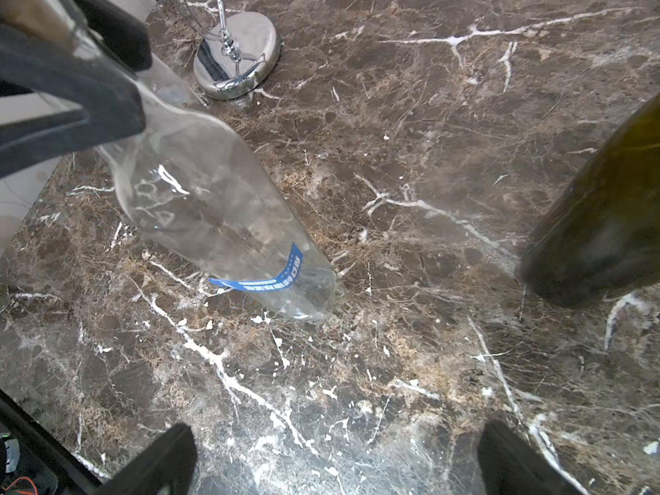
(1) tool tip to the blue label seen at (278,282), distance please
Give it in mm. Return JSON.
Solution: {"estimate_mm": 109}
